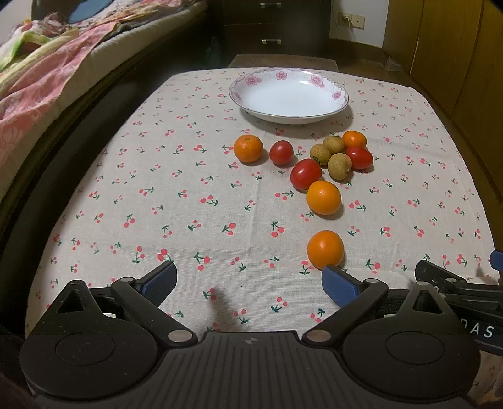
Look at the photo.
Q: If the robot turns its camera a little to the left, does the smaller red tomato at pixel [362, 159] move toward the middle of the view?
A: no
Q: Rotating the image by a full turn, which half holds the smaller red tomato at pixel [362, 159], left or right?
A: right
